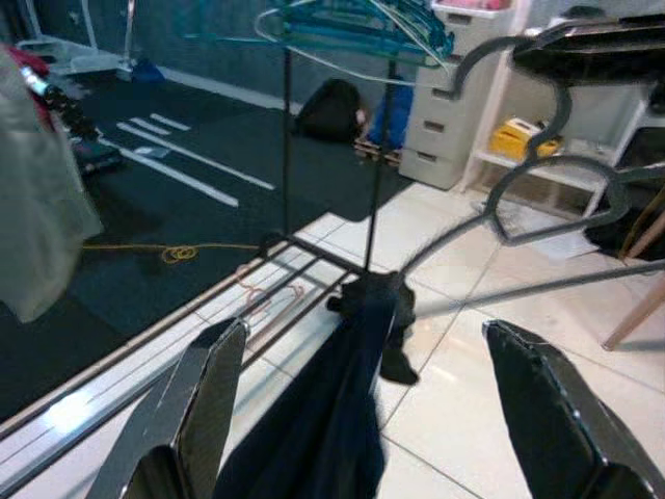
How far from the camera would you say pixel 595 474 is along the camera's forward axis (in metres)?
0.068

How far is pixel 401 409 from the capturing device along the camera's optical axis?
1004mm

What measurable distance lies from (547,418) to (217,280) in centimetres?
127.5

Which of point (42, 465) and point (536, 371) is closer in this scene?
point (536, 371)

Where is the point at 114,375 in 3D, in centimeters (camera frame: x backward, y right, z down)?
(-97.7, -52.2, 29.9)

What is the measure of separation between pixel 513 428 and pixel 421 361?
3.584 ft

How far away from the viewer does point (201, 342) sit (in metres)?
0.091

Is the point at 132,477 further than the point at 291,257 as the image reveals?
No

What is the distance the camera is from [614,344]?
1.237 meters

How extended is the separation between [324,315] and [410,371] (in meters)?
0.296

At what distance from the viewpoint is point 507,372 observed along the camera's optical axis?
98 mm

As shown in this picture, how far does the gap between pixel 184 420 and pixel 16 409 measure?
1096 millimetres

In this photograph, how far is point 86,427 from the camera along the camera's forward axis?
2.787 feet

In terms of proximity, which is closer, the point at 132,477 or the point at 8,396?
the point at 132,477

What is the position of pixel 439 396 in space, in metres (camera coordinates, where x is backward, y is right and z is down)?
(-1.047, 0.256, 0.371)

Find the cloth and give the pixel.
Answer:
(343,416)

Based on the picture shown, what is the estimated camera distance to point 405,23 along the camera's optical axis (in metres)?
0.708

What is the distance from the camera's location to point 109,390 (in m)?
0.944
